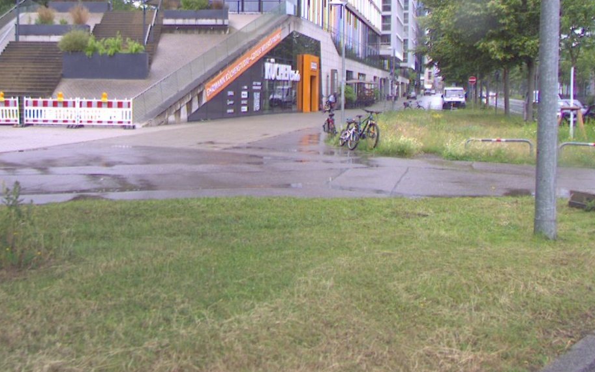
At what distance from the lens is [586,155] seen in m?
16.1

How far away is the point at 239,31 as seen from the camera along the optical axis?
37.6 meters

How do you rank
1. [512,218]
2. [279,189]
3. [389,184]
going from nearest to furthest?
[512,218] < [279,189] < [389,184]

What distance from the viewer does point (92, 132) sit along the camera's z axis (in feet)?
69.7

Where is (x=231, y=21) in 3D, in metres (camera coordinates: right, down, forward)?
(-4.11, -9.82, 39.61)

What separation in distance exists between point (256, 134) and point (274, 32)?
18.0m

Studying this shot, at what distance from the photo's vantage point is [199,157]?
46.6 feet

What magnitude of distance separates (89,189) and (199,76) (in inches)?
819

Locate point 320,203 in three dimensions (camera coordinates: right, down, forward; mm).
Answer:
(289, 216, 9184)

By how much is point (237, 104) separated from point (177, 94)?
653cm

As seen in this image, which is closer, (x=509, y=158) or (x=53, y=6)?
(x=509, y=158)

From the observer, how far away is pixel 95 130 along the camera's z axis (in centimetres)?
2177

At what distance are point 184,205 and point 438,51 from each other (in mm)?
31691

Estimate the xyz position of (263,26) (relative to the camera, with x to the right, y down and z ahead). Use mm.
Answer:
(-2071, -9342, 39026)

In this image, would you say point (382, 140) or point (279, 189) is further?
point (382, 140)

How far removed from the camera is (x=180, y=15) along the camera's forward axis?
38291mm

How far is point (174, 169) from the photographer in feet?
40.6

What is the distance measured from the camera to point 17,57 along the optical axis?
30749 mm

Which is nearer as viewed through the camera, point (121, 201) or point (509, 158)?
point (121, 201)

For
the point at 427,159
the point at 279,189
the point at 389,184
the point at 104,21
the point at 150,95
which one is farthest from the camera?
the point at 104,21

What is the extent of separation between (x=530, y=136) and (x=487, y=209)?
1155cm

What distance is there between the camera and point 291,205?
896 centimetres

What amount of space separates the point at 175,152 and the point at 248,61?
20725mm
